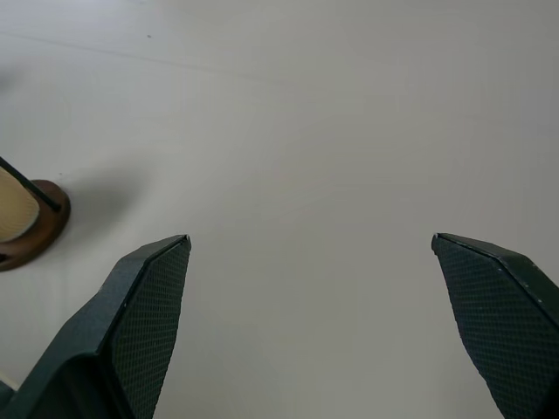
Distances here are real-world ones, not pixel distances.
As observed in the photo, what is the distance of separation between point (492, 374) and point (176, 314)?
2.98 inches

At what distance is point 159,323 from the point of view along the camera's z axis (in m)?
0.077

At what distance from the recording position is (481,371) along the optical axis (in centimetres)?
8.0

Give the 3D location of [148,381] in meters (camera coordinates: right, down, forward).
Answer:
(-0.026, 0.035, 0.070)

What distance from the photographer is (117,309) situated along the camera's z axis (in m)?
0.062

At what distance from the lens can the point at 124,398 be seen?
0.062 meters

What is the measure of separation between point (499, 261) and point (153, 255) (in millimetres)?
76

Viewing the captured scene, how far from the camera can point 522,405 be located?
6.7 cm

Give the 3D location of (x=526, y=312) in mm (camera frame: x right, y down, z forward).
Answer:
(48, 20, 65)

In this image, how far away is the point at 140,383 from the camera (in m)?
0.066

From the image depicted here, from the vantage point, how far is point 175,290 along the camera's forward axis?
89 millimetres

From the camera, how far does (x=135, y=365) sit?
65 millimetres

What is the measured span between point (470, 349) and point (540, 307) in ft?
0.091

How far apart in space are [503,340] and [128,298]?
0.077 metres

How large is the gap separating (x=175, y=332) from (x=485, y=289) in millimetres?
75

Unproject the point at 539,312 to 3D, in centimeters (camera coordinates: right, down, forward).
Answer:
(4.8, 1.9, 6.3)

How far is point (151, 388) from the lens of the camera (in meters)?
0.072
